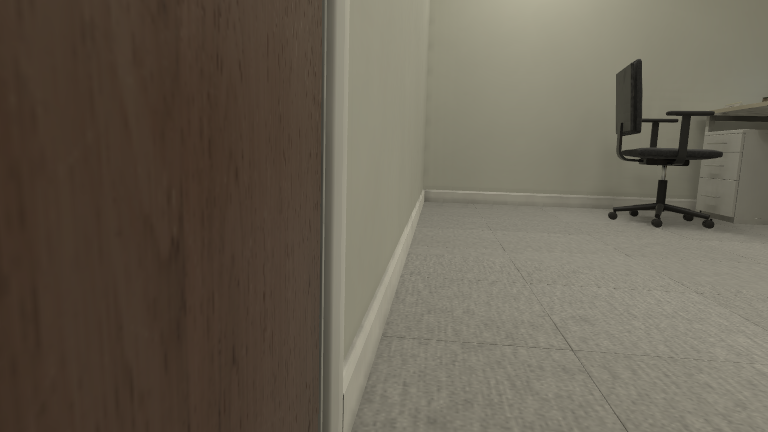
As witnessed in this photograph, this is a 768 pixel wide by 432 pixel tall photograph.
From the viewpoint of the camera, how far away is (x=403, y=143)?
1.552 meters

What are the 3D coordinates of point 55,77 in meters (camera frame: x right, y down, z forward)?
(-0.105, -0.044, 0.148)

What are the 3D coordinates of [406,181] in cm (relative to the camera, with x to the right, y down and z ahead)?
(8.7, -13.3, 178.2)

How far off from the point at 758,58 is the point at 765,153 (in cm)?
95.9

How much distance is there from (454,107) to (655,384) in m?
3.096

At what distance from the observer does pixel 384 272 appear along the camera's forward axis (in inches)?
44.68

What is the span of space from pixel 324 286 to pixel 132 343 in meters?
0.325

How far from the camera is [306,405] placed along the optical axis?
1.541 ft

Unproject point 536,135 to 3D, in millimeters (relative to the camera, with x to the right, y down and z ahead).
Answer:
(1201, -634, 3640)

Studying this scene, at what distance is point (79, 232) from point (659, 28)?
416.4 centimetres

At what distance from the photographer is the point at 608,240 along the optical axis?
2.243 m

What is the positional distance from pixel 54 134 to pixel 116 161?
0.097 ft

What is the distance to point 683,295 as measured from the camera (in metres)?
1.363

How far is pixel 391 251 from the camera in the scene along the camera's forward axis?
4.243 feet

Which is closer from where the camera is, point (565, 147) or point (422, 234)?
point (422, 234)

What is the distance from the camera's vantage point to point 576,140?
11.843 ft

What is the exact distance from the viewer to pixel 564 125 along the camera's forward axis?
11.829 ft

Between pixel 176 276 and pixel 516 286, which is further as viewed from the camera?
pixel 516 286

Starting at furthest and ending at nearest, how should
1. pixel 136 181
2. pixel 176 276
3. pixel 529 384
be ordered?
1. pixel 529 384
2. pixel 176 276
3. pixel 136 181

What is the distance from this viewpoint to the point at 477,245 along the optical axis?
203.0 cm

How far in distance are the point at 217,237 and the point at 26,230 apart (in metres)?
0.123

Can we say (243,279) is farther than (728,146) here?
No

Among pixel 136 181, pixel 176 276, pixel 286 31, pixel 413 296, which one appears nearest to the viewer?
pixel 136 181
